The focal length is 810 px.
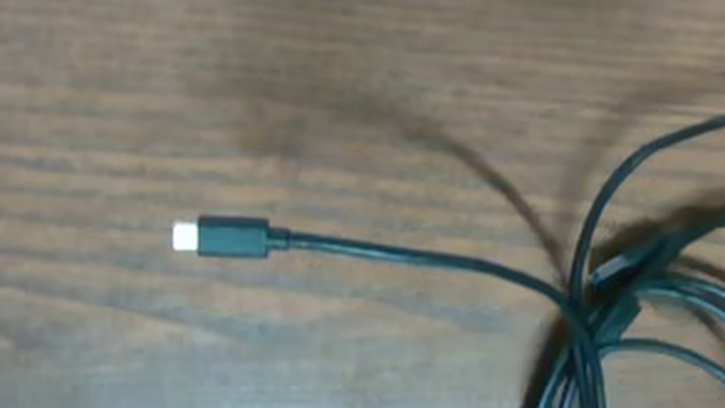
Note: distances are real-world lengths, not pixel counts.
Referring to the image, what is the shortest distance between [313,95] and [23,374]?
0.471 ft

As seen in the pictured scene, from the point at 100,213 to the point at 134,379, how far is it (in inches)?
2.43

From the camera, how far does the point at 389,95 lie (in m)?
0.32

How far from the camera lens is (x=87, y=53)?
319mm

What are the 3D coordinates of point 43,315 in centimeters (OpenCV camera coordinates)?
(-11.1, 4.0, 31.1)

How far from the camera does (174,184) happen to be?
31.6 centimetres

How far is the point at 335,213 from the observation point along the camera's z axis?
1.040 feet

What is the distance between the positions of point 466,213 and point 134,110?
0.13m

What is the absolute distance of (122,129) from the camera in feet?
1.04

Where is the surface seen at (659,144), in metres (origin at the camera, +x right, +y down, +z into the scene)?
(0.124, -0.025, 0.320)

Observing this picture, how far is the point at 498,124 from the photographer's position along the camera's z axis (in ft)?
1.05

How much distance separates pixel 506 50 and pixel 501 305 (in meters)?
0.10

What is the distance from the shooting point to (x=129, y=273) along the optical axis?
0.31 meters

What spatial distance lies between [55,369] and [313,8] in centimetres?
16.3

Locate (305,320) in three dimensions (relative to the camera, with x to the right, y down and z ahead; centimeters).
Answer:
(-2.0, 4.4, 31.4)

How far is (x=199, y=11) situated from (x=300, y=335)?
12.9 cm

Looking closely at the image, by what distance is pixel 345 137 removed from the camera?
0.32 meters

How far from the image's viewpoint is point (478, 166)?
320 millimetres
